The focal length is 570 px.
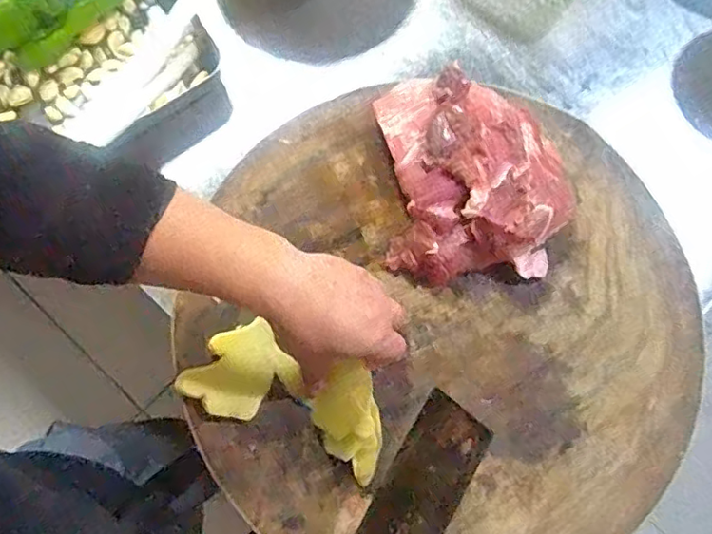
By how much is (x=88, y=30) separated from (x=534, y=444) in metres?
0.630

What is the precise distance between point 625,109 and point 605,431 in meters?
0.363

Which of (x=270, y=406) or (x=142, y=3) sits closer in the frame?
(x=270, y=406)

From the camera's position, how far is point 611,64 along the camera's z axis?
0.643m

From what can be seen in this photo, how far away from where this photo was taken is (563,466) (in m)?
0.477

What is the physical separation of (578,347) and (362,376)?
0.645 ft

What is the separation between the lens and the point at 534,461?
478 mm

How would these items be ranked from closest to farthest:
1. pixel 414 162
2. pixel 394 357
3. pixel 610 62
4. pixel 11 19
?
pixel 394 357 → pixel 414 162 → pixel 11 19 → pixel 610 62

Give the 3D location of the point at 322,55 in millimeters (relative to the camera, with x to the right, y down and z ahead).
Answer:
(-40, -251, 674)

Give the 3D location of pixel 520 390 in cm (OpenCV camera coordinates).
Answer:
(14.3, 10.8, 49.4)

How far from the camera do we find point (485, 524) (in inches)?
18.37

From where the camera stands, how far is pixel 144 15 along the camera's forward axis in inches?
25.79

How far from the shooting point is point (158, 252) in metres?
0.350

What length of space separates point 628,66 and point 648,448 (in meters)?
0.419

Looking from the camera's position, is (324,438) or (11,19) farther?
(11,19)

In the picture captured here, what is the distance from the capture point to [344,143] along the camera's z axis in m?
0.543

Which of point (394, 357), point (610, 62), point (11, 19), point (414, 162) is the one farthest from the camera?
point (610, 62)

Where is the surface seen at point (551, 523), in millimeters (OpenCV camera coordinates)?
(159, 209, 462)

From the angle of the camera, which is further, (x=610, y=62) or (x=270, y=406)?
(x=610, y=62)

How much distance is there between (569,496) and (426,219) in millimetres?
258

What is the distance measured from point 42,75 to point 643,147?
0.671 metres

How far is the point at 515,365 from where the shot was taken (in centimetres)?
50.0

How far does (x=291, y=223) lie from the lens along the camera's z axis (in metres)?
0.522
